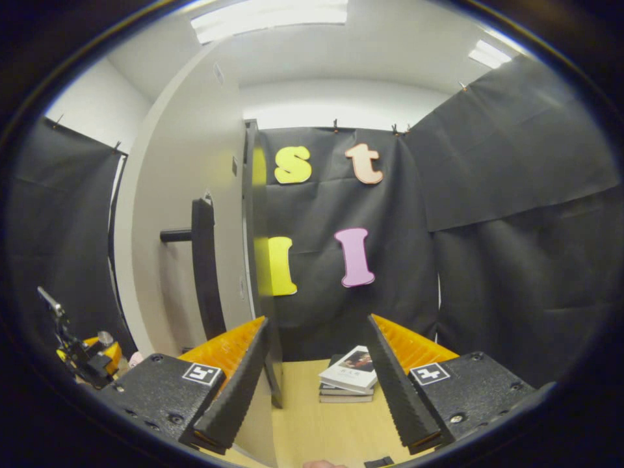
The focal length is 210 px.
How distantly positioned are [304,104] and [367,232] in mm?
1134

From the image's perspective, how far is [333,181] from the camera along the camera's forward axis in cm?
108.8

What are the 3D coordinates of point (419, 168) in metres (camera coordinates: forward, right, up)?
(1.030, 0.613, 0.429)

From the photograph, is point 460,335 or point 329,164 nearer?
point 460,335

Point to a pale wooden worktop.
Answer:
(327,422)

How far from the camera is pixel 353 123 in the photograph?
47.46 inches

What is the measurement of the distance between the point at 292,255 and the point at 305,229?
158 mm

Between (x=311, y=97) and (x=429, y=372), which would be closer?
(x=429, y=372)

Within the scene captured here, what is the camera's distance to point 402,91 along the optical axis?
4.038 feet

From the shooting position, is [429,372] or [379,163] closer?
[429,372]

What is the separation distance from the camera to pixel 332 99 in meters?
1.25

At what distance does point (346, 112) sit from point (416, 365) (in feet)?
5.14

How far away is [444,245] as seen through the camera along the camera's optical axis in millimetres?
883

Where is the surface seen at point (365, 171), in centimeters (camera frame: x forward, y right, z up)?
(109.6, 29.9, 39.6)

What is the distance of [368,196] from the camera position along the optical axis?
1.06 meters

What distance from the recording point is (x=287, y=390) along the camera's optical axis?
544mm

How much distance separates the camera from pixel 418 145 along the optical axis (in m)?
1.01

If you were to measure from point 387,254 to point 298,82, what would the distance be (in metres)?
1.67
